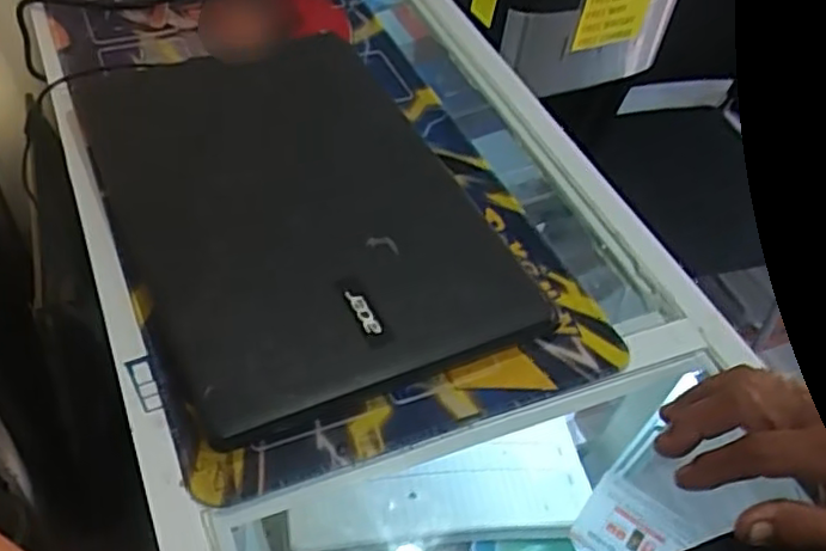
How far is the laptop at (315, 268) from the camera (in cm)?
54.8
